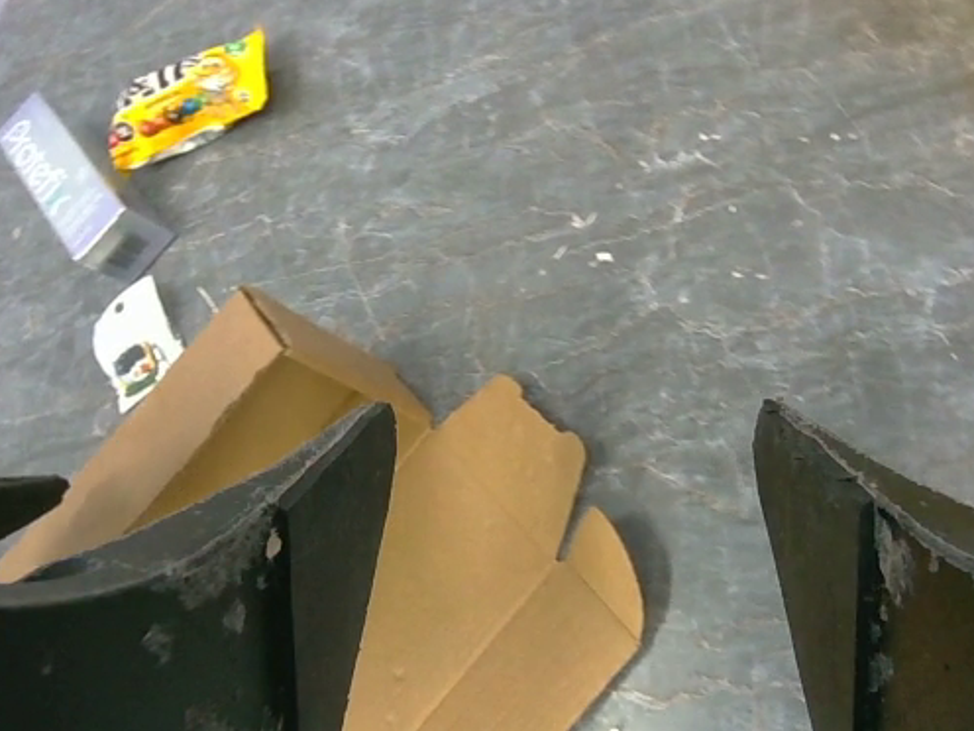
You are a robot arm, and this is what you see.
**Question:** Say someone nudges the box at column 97, row 213 straight away from the middle of the picture. Would it slide left or right?
**Answer:** Left.

**Question:** Suppose a fan blew on the yellow sweet packet at column 175, row 109 from the side that faces away from the centre of the picture. Which way would it get pushed, left or right?
**Answer:** Right.

